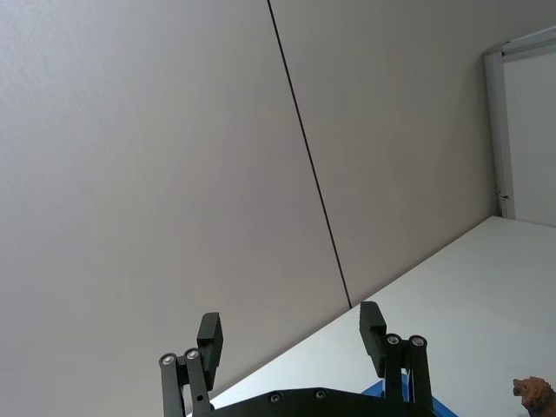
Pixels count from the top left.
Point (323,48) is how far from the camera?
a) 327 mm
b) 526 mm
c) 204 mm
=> b
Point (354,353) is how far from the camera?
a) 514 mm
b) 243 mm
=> a
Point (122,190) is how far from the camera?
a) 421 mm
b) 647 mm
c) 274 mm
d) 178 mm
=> a
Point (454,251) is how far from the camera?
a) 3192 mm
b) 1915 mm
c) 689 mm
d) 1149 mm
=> c
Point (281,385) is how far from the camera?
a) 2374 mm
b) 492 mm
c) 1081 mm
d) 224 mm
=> b
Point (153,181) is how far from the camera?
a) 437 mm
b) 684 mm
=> a
